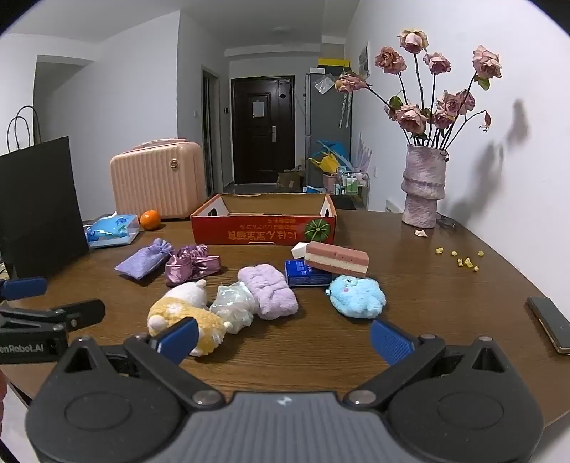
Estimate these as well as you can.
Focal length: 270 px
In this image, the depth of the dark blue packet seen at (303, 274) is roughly 44 cm.
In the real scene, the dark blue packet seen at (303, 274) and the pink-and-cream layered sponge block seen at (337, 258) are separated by 7 cm, point to point.
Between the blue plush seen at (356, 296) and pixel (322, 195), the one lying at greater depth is pixel (322, 195).
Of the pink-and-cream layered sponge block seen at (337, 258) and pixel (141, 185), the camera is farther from pixel (141, 185).
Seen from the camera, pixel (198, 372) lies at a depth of 28 cm.
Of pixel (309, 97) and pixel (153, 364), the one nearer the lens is pixel (153, 364).
